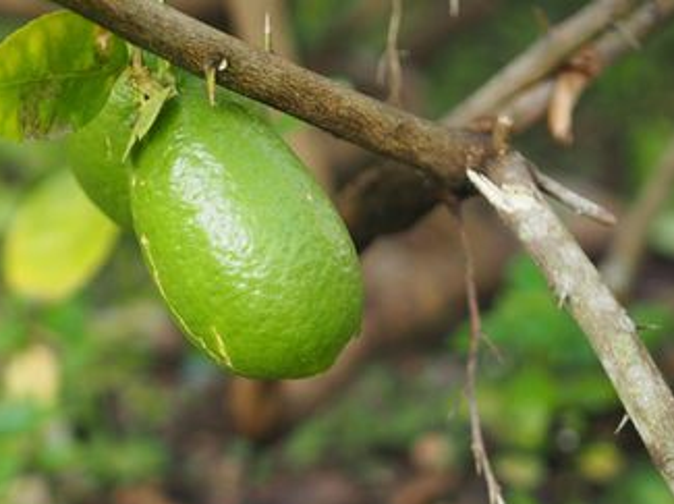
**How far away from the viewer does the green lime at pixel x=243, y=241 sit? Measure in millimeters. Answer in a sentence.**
The green lime at pixel x=243, y=241 has a depth from the camera of 392 millimeters.

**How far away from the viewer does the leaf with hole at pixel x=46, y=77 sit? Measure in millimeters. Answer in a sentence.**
The leaf with hole at pixel x=46, y=77 has a depth from the camera of 392 millimeters.

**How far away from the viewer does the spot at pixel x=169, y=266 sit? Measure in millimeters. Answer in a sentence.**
The spot at pixel x=169, y=266 has a depth from the camera of 402 millimeters.

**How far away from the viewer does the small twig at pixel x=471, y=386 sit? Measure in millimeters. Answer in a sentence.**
The small twig at pixel x=471, y=386 has a depth from the camera of 421 millimeters.

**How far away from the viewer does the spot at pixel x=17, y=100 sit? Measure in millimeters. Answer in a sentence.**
The spot at pixel x=17, y=100 has a depth from the camera of 391 millimeters.

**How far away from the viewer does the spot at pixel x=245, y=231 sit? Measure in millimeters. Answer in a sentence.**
The spot at pixel x=245, y=231 has a depth from the camera of 392 millimeters.

